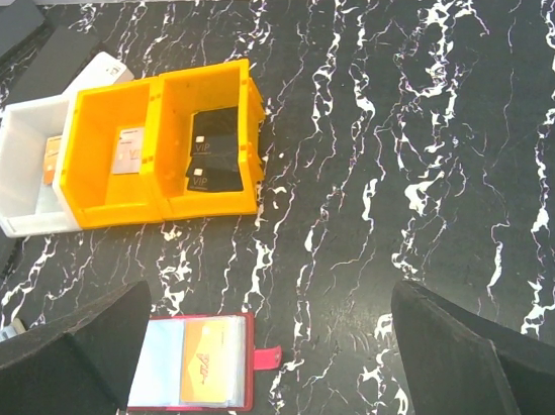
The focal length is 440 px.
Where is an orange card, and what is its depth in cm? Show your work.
Position in the image: (204, 354)
Edge pixels: (204, 402), (207, 320)
Apparent size = √((207 − 204)² + (402 − 320)²) = 82 px
Real size ≈ 8.6 cm
Distance from the camera = focal length × real size / apparent size = 440 × 8.6 / 82 = 46.1 cm
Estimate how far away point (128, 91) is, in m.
0.568
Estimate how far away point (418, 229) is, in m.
0.478
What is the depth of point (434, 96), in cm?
52.6
